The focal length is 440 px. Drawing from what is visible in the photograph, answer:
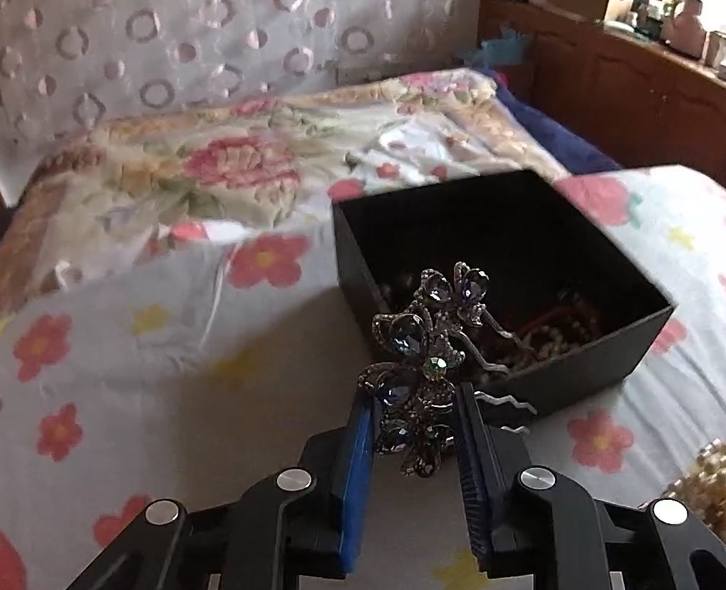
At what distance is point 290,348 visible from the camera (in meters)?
0.229

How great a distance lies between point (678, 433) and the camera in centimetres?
17.5

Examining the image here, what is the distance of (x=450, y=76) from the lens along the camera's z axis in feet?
4.082

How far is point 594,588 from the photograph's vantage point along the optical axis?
1.79 inches

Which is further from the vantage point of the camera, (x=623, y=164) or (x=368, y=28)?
(x=368, y=28)

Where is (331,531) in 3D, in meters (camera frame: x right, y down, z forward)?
(-0.007, 0.042, 0.070)

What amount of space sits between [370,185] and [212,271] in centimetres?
59.4

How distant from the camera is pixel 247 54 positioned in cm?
167.0

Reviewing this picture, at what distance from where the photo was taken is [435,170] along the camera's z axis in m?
0.856

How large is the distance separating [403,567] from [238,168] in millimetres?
906

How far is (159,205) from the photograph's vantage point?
0.817m

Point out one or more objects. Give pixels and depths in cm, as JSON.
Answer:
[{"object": "wooden cabinet", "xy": [664, 89], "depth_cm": 108.0}, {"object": "jewelled flower hairpin", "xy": [426, 351], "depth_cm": 11.5}, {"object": "black box", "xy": [593, 358], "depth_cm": 16.0}]

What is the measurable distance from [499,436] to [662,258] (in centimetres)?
26.9

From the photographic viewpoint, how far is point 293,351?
228 mm

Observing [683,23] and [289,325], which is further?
[683,23]

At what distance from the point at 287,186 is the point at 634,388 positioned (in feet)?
2.501

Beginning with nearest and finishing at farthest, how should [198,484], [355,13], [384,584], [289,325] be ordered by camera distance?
1. [384,584]
2. [198,484]
3. [289,325]
4. [355,13]

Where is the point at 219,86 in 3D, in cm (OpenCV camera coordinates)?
(-66.2, -91.5, 172.5)
